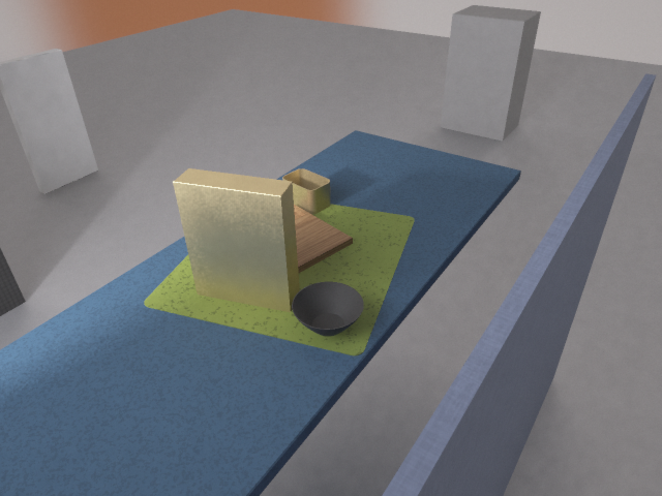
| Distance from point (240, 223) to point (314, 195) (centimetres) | 35.2 |
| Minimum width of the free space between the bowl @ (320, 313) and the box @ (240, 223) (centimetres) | 1.5 |
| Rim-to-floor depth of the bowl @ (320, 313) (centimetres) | 4.5 |
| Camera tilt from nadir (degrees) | 55 |
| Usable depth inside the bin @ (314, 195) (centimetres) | 6.0 |
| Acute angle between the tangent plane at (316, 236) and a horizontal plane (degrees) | 0 |
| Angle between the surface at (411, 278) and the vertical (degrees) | 90 |
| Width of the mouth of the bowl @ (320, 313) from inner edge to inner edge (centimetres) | 11.6 |
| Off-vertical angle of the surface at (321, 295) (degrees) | 34 |
